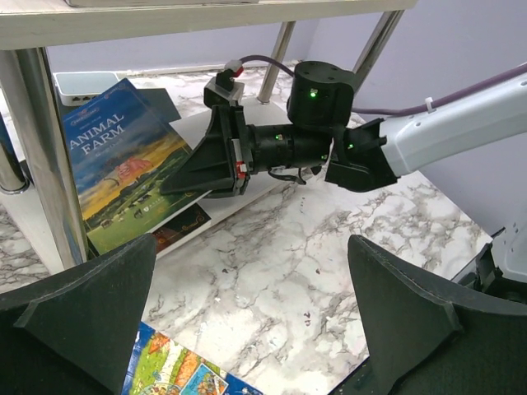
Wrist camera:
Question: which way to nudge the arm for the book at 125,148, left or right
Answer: left

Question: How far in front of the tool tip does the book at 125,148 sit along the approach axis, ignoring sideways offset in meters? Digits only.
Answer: 0.208

